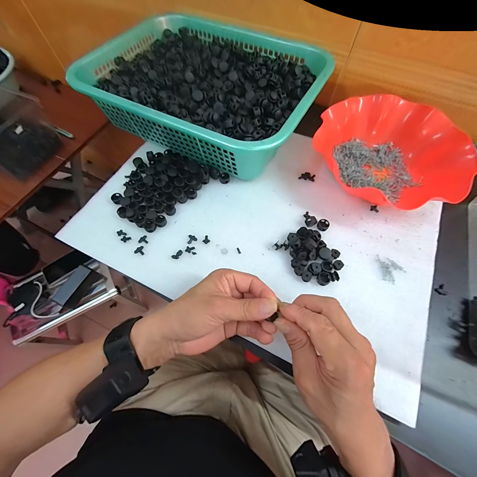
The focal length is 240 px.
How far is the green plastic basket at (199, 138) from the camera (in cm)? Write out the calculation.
Endpoints: (93, 50), (294, 131)
Actual span ≈ 39.3 cm
Span in pixels = √((294 - 93)² + (131 - 50)²) = 217 px
Depth = focal length · actual span / span in pixels = 240 · 39.3 / 217 = 43.5 cm
